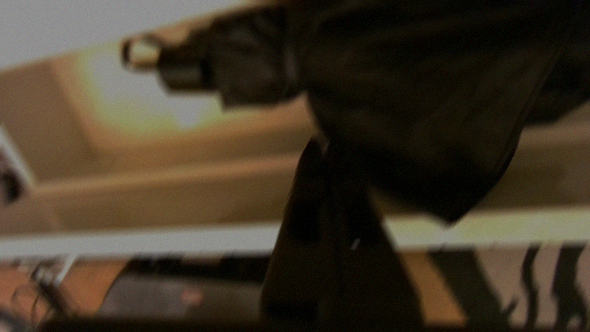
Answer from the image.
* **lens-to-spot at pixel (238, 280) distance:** 16.6in
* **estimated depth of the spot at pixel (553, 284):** 23.0in
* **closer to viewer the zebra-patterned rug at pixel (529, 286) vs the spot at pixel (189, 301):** the spot at pixel (189, 301)
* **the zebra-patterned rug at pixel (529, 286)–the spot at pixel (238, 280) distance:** 23.2in
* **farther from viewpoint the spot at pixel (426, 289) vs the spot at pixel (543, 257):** the spot at pixel (426, 289)
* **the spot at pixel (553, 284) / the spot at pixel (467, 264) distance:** 6.3in
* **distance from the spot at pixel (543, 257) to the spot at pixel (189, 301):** 25.5in
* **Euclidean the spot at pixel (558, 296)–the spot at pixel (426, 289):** 9.7in
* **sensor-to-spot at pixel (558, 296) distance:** 23.3in
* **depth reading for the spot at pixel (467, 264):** 23.9in
